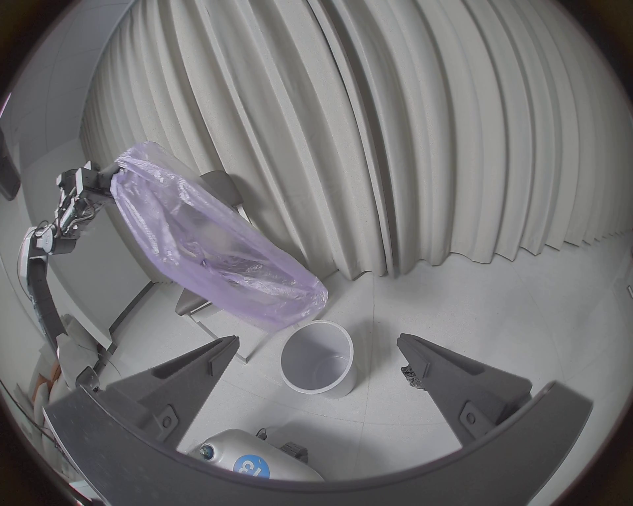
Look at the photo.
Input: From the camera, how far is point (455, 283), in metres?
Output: 0.69 metres
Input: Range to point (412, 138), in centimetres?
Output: 53 centimetres
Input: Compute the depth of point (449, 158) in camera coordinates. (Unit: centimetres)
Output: 50 centimetres
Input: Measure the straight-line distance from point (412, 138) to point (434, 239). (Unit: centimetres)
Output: 46 centimetres
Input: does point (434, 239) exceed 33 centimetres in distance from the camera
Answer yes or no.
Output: yes
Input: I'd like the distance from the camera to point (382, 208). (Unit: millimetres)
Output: 643 millimetres
